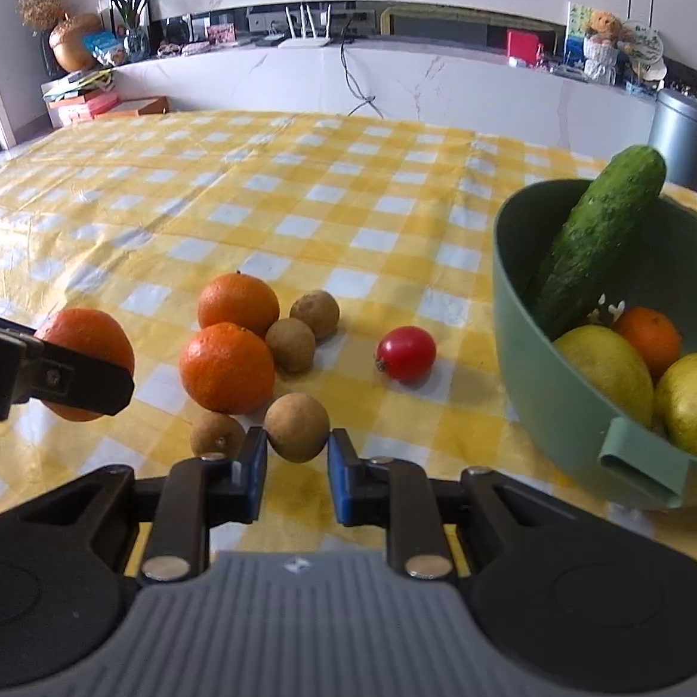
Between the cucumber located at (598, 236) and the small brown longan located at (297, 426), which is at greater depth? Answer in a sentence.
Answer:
Of the cucumber located at (598, 236) and the small brown longan located at (297, 426), the camera is farther from the cucumber.
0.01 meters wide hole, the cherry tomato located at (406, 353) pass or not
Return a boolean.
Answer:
False
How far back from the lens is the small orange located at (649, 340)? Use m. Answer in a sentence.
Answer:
The depth of the small orange located at (649, 340) is 0.185 meters.
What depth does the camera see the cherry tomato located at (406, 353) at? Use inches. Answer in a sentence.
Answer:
The depth of the cherry tomato located at (406, 353) is 8.5 inches.
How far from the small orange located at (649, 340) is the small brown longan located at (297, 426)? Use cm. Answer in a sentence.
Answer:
The estimated distance from the small orange located at (649, 340) to the small brown longan located at (297, 426) is 19.7 centimeters.
